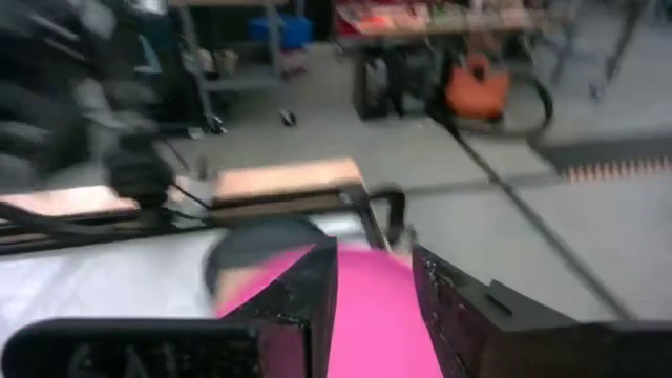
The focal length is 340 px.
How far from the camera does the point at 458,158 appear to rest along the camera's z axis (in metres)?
2.358

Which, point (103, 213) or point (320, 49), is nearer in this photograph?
point (103, 213)

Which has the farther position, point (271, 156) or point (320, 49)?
point (320, 49)

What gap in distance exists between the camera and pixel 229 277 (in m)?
0.333

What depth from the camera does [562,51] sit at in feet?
9.531

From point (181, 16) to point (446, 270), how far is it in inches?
106.23

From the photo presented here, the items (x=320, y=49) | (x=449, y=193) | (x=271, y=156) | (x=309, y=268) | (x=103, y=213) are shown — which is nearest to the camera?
(x=309, y=268)

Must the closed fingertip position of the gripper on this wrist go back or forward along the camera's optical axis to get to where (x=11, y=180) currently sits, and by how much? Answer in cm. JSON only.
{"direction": "forward", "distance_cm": 12.0}

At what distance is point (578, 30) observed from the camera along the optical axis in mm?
2816

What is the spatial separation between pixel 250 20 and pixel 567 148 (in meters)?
2.995

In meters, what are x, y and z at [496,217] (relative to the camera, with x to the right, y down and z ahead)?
(0.871, 0.149, 1.847)

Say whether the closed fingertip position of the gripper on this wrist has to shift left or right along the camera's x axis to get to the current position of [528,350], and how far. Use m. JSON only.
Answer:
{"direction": "right", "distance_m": 0.018}

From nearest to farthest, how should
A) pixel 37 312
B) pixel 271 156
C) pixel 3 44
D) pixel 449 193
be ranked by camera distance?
pixel 3 44
pixel 37 312
pixel 449 193
pixel 271 156

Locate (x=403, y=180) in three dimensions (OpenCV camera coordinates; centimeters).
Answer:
(42.3, -6.7, 215.6)

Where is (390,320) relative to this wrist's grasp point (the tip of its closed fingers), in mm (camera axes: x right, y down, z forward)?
(35, 93, 180)

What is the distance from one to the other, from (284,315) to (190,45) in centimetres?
272.3

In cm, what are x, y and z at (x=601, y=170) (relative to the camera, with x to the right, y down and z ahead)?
(171.5, -13.0, 217.5)

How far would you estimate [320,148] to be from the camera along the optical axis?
249.3cm

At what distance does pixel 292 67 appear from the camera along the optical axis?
3.761 meters

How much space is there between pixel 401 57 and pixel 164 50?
1.736 metres

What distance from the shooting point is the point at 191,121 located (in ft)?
8.684

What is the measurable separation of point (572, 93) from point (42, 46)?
3894mm

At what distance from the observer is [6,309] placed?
472 mm

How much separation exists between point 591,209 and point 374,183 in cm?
123.2

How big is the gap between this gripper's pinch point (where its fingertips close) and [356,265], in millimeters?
228

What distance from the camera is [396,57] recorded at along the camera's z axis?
2687 millimetres

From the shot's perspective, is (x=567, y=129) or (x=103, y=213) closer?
(x=103, y=213)
